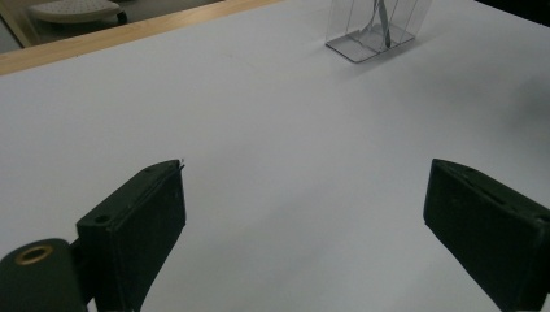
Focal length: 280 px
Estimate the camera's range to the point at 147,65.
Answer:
Close to 32.4 cm.
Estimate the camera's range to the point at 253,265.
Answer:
Close to 18.4 cm.
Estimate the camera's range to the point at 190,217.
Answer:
Close to 20.4 cm.
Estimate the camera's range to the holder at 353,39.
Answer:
Close to 33.3 cm.
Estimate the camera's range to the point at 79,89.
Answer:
Close to 29.4 cm.
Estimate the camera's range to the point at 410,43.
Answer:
Close to 38.1 cm.
